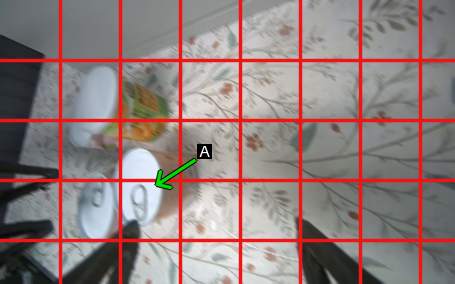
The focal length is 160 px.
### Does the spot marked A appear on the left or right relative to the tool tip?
Left!

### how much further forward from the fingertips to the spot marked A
Approx. 0.06 m.

